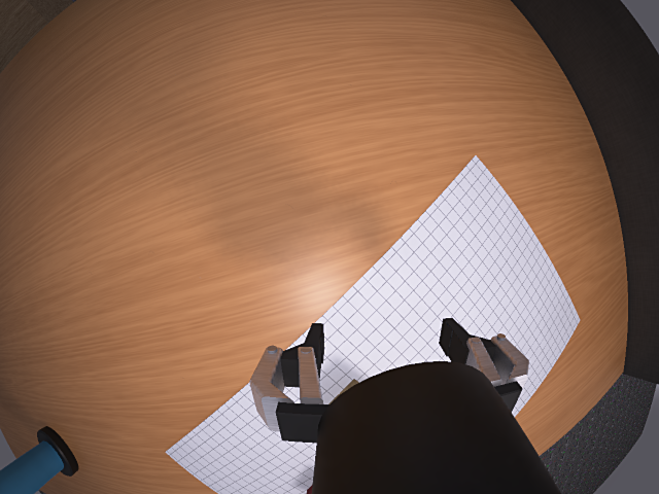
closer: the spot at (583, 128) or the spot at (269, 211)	spot at (269, 211)
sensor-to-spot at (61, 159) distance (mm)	201
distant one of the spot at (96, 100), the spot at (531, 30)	spot at (531, 30)
